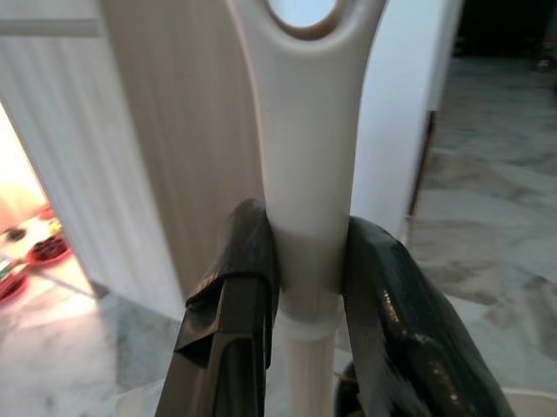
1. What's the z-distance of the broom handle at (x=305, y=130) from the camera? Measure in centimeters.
6.9 cm
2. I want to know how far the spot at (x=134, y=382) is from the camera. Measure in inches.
35.2 in
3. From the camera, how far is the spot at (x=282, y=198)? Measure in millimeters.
80 mm
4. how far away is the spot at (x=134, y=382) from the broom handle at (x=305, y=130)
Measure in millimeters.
1018 mm
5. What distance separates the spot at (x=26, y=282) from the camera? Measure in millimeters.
1207 mm
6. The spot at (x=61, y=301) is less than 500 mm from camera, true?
no
